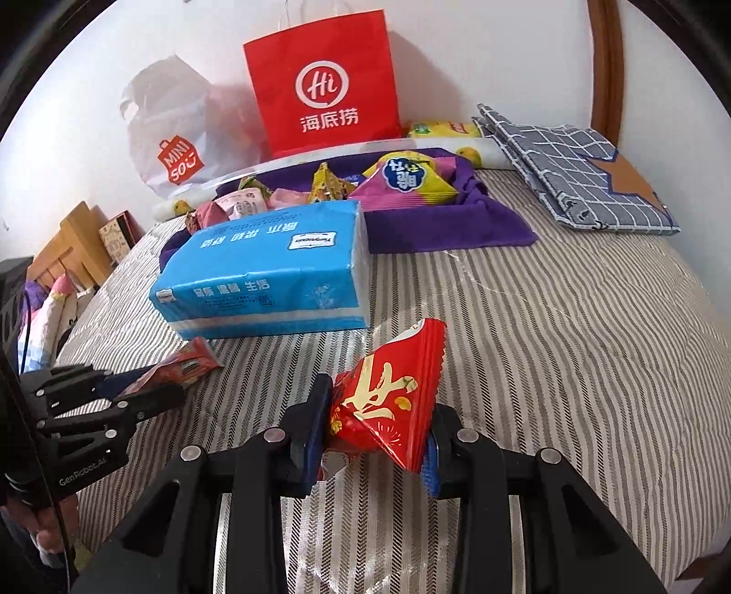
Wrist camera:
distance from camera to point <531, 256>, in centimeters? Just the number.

21.6

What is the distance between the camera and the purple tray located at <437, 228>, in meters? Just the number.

0.220

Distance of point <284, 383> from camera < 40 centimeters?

Yes.

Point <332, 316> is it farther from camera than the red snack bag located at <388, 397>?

Yes.

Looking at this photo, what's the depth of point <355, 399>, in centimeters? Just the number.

8.5

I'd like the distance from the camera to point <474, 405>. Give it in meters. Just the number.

0.136

